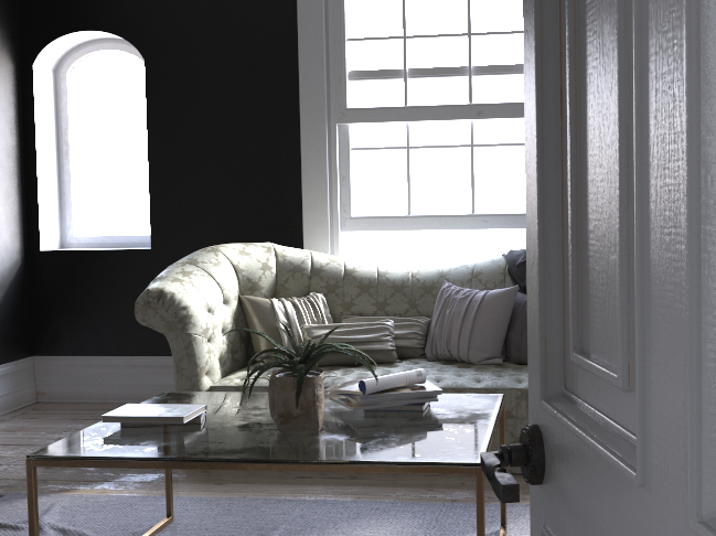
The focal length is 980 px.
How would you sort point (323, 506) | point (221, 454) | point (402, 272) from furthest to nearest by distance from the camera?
point (402, 272), point (323, 506), point (221, 454)

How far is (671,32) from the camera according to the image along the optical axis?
78cm

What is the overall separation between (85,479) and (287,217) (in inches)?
94.2

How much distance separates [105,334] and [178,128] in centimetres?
155

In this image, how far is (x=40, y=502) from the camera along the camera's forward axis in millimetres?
4618

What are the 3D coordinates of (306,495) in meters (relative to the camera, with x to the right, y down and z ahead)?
(-0.24, 1.06, 4.58)

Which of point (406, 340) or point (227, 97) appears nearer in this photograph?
point (406, 340)

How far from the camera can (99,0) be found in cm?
692

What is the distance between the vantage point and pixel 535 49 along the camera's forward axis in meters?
1.22

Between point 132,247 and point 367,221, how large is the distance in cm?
187

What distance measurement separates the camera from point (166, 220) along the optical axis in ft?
22.7

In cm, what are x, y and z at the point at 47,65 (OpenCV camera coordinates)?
(-223, -146, 723)

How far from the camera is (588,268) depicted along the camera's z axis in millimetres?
1099

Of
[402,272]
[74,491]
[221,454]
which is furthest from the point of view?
[402,272]

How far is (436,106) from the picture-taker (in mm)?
6380

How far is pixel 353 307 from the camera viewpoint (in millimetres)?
5936

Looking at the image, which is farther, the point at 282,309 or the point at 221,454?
the point at 282,309

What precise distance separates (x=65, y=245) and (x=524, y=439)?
6.60 metres

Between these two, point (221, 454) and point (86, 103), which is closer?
point (221, 454)

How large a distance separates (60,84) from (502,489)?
6855 mm

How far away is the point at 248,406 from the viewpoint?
12.6 feet

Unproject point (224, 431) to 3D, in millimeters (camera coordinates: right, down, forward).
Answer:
(-458, 564, 3414)

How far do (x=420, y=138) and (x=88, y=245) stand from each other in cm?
265
